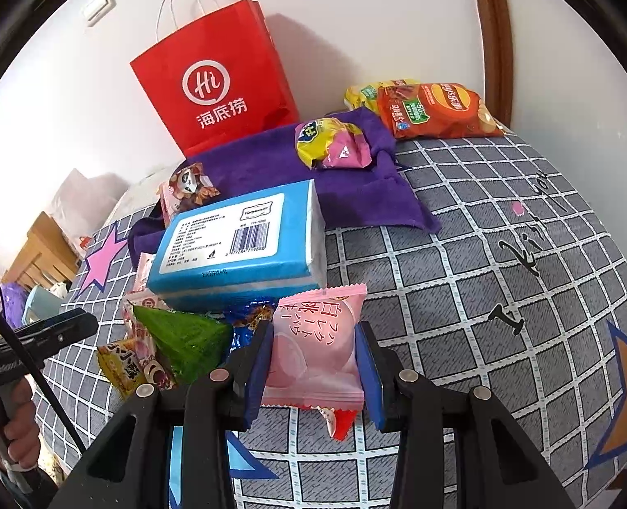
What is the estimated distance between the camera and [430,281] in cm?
18.3

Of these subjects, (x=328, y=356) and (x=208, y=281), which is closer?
(x=328, y=356)

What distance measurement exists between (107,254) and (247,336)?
39.2 centimetres

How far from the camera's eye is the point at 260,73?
31.4cm

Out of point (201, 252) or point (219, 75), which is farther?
point (219, 75)

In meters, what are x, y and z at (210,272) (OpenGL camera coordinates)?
(-0.074, -0.013, -0.172)

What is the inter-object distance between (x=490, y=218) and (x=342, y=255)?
15.4cm

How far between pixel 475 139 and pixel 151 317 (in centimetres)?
44.8

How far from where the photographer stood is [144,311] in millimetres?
160

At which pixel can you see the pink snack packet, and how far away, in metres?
[314,348], 0.109 metres

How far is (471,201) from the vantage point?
0.22m

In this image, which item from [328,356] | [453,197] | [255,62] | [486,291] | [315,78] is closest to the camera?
[328,356]

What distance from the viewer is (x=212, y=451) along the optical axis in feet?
0.14

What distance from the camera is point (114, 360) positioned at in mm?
149

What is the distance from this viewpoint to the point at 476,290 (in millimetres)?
166

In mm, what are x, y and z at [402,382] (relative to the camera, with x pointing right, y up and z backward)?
(29, -42, -72)

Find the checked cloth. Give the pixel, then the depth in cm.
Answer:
[493, 312], 15.0 cm

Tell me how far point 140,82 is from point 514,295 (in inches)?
22.77

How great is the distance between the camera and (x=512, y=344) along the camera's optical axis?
127 millimetres
